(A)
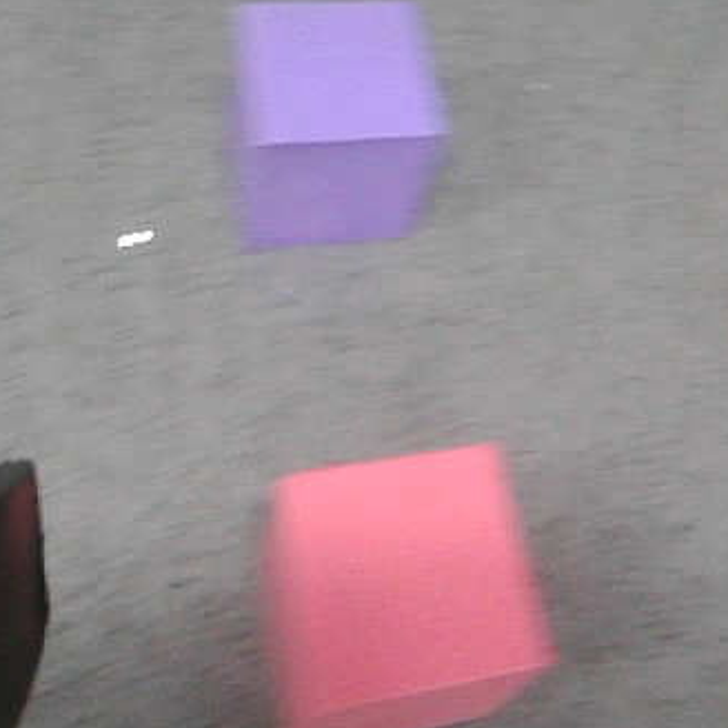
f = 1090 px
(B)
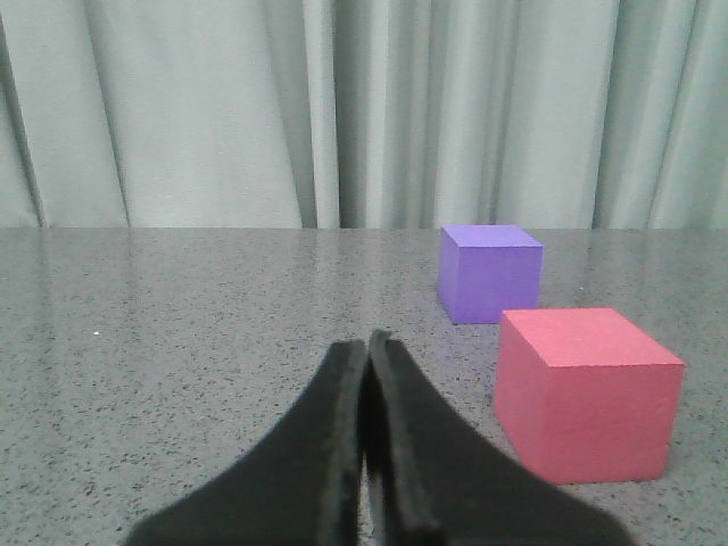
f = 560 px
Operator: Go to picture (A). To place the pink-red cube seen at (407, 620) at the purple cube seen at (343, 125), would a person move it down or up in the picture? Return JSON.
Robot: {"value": "up"}
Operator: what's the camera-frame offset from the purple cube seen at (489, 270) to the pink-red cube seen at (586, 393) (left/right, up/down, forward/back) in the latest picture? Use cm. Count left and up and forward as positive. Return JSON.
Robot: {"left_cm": -0.4, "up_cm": -4.5, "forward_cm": -16.1}
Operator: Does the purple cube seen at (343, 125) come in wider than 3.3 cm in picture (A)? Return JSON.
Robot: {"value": true}
